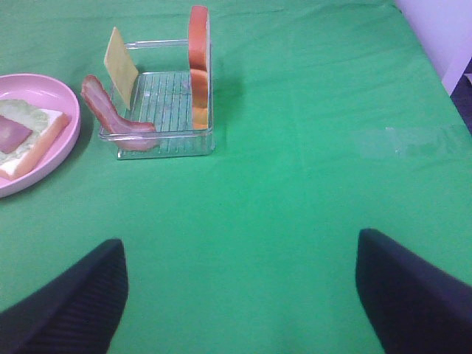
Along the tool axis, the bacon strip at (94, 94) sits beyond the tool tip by 32 cm.
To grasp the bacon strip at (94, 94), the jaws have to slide left.
